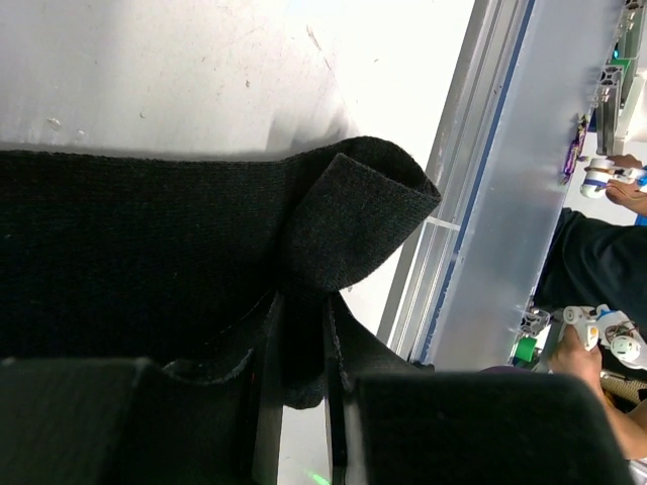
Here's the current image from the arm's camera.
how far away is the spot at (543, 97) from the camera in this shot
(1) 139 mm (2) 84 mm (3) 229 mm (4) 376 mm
4
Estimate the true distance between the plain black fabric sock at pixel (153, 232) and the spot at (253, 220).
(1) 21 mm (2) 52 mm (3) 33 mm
3
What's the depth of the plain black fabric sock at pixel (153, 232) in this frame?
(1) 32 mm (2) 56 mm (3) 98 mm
3
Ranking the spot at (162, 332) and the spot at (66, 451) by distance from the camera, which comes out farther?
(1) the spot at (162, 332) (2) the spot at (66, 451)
1
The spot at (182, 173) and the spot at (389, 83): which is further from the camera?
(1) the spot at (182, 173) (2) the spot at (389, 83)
2
